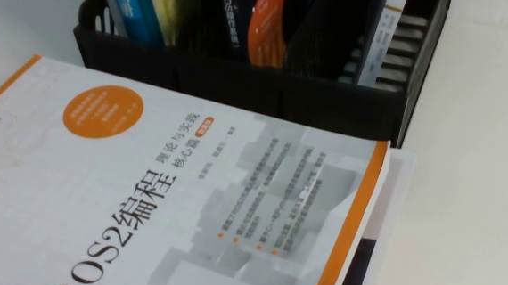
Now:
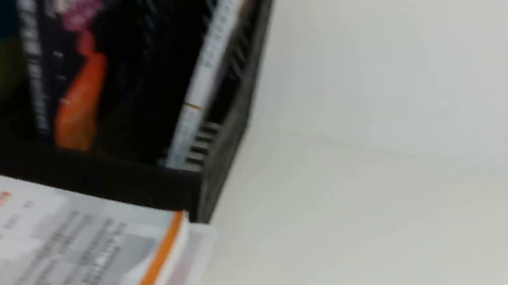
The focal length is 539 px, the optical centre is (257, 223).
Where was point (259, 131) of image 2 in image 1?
[456, 25]
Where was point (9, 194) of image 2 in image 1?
[213, 120]
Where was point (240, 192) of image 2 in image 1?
[433, 103]
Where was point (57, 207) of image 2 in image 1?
[258, 134]
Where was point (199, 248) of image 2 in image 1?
[396, 176]
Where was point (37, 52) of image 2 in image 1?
out of view
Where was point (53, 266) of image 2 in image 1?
[261, 199]
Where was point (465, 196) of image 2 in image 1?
out of view
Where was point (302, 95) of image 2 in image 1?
out of view
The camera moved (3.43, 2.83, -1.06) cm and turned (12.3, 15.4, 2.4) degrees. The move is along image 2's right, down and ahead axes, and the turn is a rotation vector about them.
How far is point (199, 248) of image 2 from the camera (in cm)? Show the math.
In image 1: (396, 176)
Lens distortion: small
Corrected for the turn = (396, 176) rotated by (-12.3, -15.4, -2.4) degrees = (248, 290)
Disparity in x = 248 - 199 = 49 px
Pixels from centre = 248 - 257 = -9 px
Depth = (focal length * move right - pixels from centre * move ahead) / disparity = (539 * 3.43 - (-9) * (-1.06)) / 49 = (1848.77 - 9.54) / 49 = 1839.23 / 49 = 37.5 cm
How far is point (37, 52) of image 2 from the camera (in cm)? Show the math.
In image 1: out of view, so can't triangulate
Depth ≈ 38.1 cm
